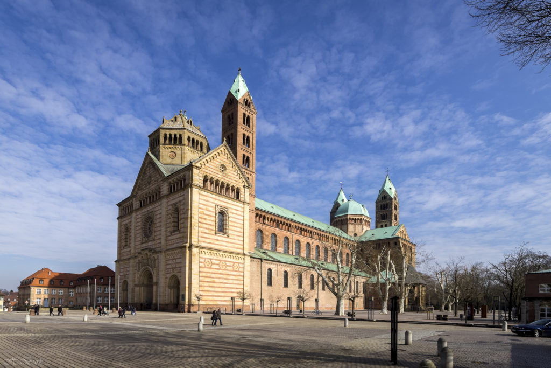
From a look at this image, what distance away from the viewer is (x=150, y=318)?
122ft

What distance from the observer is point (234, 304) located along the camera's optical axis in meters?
51.1

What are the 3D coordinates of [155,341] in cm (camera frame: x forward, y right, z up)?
(1906, -575, -757)

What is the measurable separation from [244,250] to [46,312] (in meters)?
29.0

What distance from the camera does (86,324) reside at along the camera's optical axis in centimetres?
2977

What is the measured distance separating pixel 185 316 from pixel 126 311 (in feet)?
51.7

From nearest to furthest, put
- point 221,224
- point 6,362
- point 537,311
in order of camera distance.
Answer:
point 6,362 < point 537,311 < point 221,224

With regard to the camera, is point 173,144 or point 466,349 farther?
point 173,144

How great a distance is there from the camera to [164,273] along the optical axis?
165 ft

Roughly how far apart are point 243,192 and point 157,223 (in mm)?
12328

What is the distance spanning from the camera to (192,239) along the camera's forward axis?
47.2 metres

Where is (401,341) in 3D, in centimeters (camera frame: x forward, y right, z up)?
(2089, 664, -830)

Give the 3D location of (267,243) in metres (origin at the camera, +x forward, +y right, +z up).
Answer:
(68.06, -1.34, -10.15)

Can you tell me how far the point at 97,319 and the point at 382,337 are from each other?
26558 mm

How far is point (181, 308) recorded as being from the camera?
46156mm

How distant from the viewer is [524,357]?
640 inches

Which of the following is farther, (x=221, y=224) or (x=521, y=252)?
(x=521, y=252)

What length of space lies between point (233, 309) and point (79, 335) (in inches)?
1182

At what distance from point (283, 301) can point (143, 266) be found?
2264 cm

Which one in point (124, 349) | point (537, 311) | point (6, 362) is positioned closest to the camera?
point (6, 362)

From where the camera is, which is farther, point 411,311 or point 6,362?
point 411,311

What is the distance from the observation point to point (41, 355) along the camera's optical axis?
14.3 metres

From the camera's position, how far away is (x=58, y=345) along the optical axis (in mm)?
17328
